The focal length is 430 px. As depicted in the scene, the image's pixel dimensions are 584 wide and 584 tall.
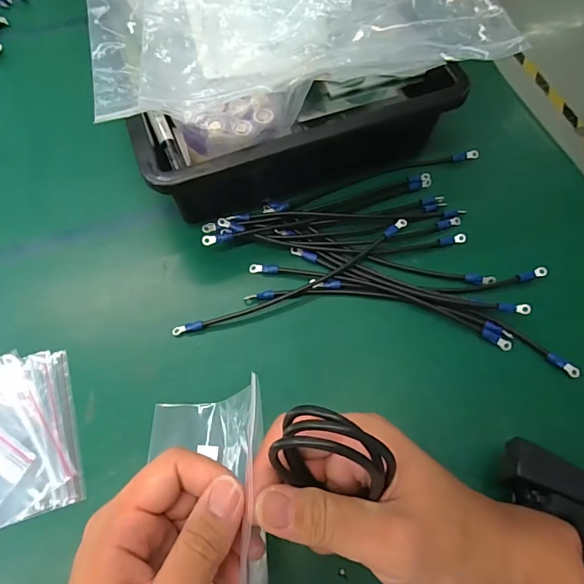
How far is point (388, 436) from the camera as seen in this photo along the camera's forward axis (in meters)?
0.213

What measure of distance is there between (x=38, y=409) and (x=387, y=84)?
41.2 centimetres

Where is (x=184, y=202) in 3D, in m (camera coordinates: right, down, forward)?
(-0.095, -0.079, 0.378)

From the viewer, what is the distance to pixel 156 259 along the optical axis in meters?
0.391

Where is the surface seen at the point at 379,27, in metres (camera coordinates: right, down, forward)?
(0.073, -0.222, 0.368)

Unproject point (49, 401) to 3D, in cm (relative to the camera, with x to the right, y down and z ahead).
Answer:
(-19.1, 8.6, 32.9)

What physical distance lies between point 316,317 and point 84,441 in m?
0.204

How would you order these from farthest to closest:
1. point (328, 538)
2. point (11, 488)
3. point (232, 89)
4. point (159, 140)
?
point (159, 140), point (232, 89), point (11, 488), point (328, 538)

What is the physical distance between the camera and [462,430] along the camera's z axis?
1.047 ft

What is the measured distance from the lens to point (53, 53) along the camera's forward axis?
1.622 feet

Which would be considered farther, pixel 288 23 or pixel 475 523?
pixel 288 23

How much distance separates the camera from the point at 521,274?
37.6 centimetres

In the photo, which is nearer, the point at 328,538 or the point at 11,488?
the point at 328,538

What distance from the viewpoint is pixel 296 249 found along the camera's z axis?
0.391m

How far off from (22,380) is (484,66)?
1.794ft

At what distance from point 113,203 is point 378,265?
262mm

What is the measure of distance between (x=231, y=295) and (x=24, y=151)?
0.276m

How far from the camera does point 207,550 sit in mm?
186

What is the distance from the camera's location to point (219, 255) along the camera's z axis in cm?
39.3

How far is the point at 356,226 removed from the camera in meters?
0.400

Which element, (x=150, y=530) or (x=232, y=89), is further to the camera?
(x=232, y=89)

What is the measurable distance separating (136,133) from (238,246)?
0.414ft

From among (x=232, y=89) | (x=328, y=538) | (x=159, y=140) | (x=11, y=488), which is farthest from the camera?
(x=159, y=140)
